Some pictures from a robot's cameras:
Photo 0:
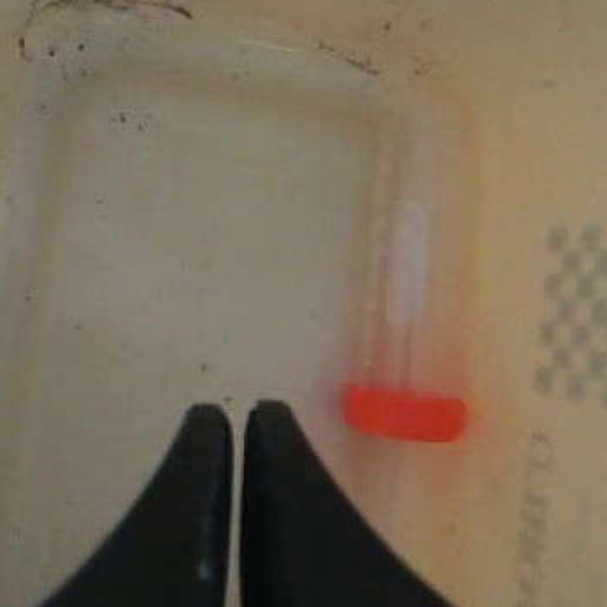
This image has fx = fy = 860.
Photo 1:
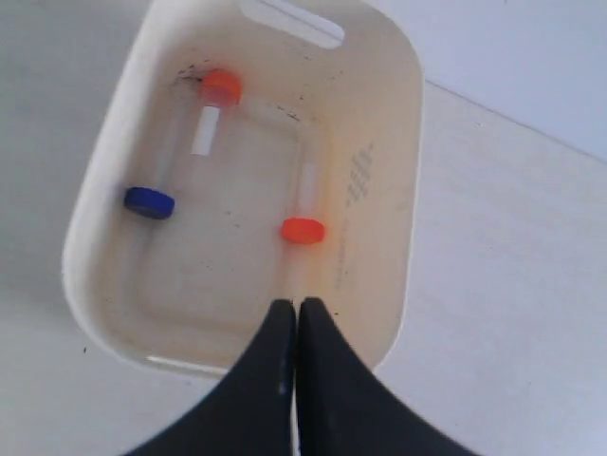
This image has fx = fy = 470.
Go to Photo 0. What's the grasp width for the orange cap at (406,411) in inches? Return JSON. {"estimate_in": 0.6}
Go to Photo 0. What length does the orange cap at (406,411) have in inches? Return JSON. {"estimate_in": 1.5}
